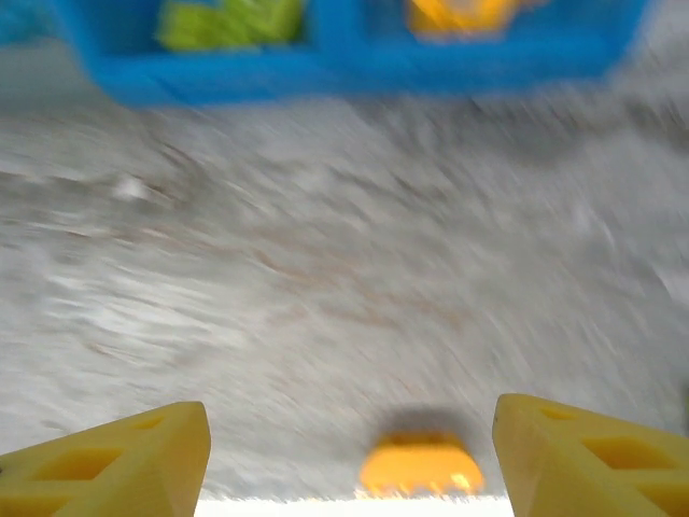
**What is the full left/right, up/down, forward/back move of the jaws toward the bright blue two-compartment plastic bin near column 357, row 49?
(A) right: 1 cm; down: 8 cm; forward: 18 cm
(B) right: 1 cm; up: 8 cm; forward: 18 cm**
B

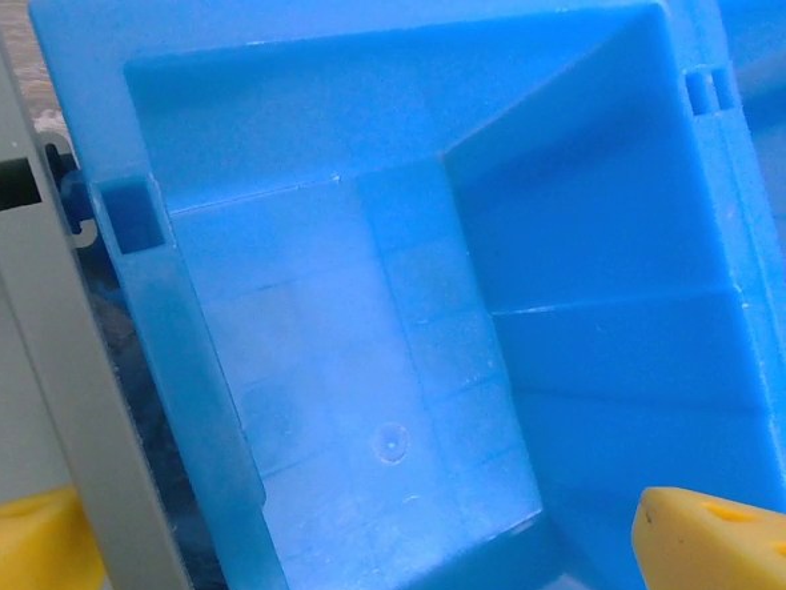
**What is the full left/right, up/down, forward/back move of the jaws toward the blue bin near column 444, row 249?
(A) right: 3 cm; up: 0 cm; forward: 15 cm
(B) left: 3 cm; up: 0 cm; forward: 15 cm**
A

